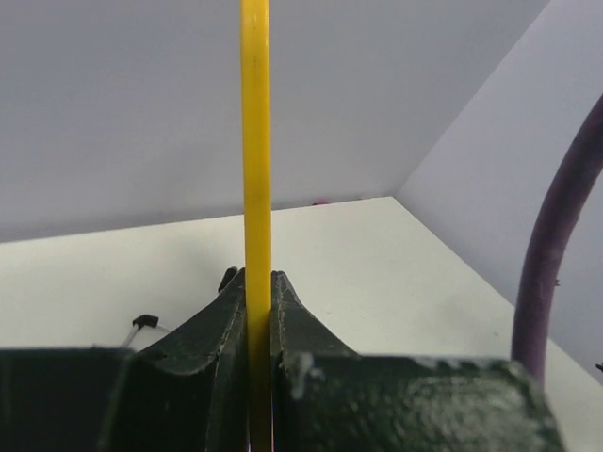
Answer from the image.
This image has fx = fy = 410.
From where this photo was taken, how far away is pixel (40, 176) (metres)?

0.370 metres

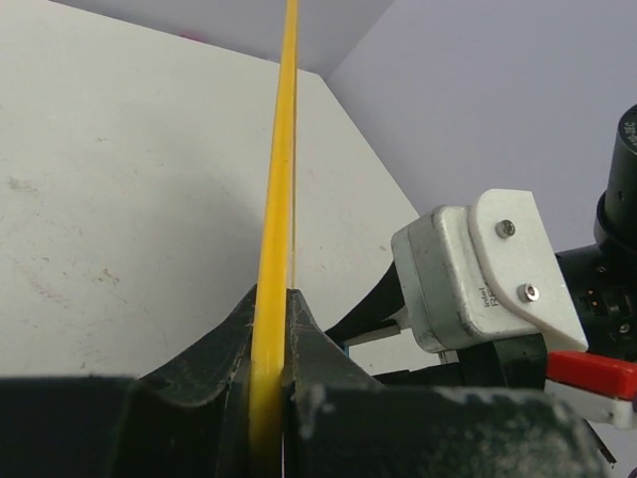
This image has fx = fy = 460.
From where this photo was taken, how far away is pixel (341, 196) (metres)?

0.671 metres

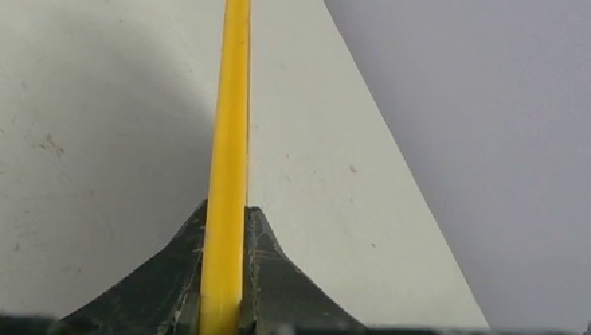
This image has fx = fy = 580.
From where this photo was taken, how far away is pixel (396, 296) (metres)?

0.622 metres

